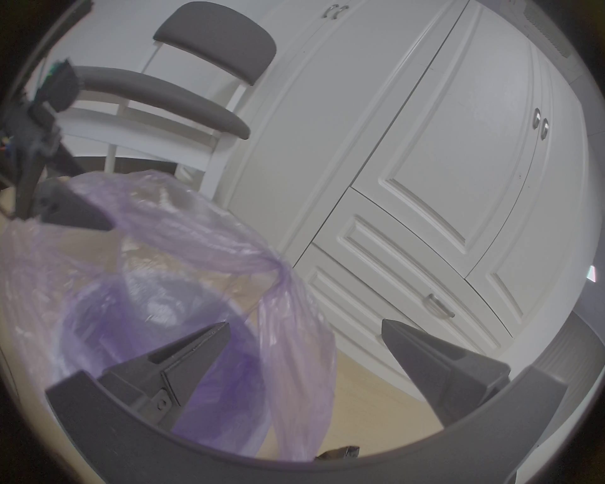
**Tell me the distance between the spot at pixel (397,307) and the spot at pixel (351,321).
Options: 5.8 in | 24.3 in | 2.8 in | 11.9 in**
5.8 in

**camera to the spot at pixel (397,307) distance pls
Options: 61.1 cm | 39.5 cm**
39.5 cm

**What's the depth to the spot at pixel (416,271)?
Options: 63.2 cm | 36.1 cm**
36.1 cm

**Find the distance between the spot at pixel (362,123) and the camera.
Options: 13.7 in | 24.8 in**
13.7 in

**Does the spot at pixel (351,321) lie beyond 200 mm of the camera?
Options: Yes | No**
Yes

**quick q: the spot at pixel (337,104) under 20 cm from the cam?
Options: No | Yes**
No

